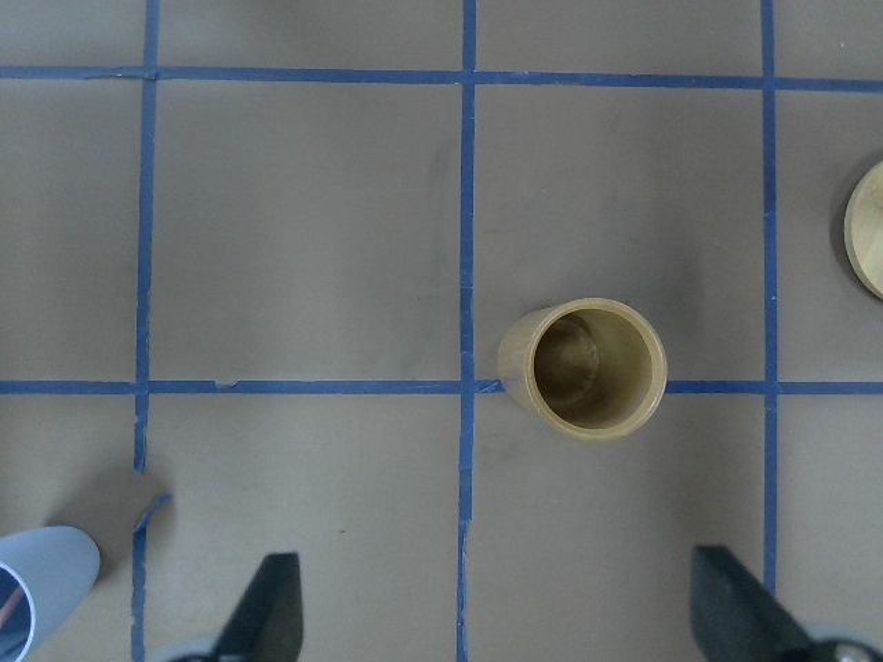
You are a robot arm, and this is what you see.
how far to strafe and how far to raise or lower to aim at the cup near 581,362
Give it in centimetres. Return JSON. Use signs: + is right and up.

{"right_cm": 9.0, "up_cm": 0.5}

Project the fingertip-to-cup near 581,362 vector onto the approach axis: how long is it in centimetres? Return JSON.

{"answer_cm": 32.4}

